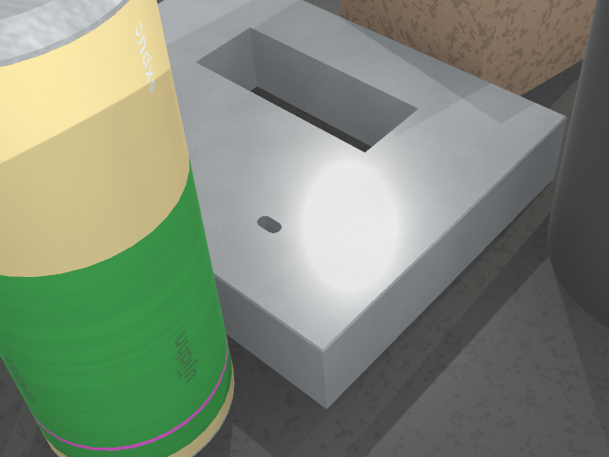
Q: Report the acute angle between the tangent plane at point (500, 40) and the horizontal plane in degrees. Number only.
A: 90
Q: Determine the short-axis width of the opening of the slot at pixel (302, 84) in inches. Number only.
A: 1.1
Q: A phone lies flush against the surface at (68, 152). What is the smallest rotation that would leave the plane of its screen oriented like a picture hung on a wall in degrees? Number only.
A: 0
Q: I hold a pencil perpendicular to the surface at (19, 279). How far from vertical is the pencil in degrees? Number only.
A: 90
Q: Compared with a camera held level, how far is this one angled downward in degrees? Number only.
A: 46
